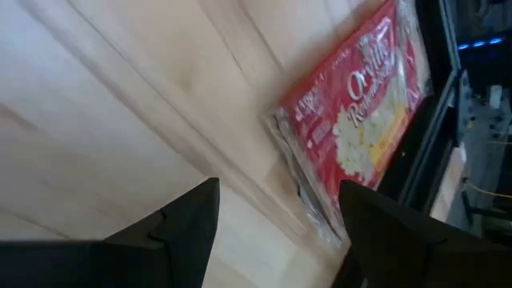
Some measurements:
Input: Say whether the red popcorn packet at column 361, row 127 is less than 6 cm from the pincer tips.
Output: No.
